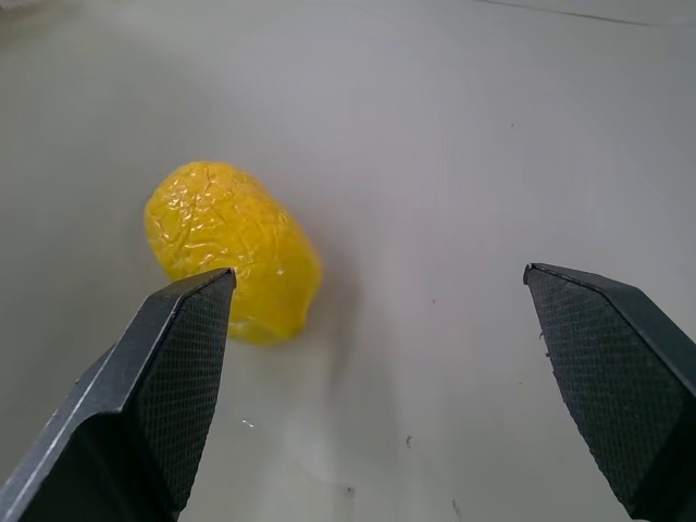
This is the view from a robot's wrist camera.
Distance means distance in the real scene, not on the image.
Calculate the distance from point (169,213) to point (302,281).
5.3 centimeters

Distance, point (656,320) to point (201,228)?
12.6 centimeters

Looking at this photo, what's the depth of point (152,353)?
6.2 centimeters

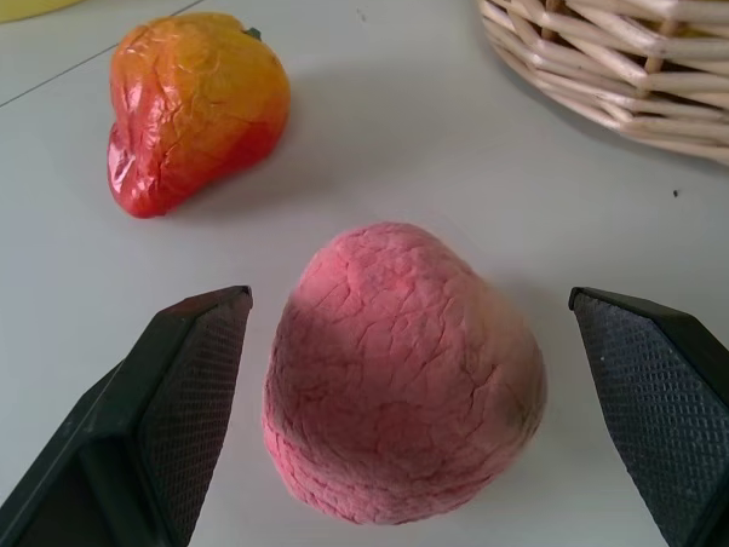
Calculate the distance from point (250,304) to point (45,72).
18.3 centimeters

Distance, point (62,16) to point (666,332)?
27.8 centimeters

Looking at this photo, what's the depth of point (250,304)?
10.7 centimeters

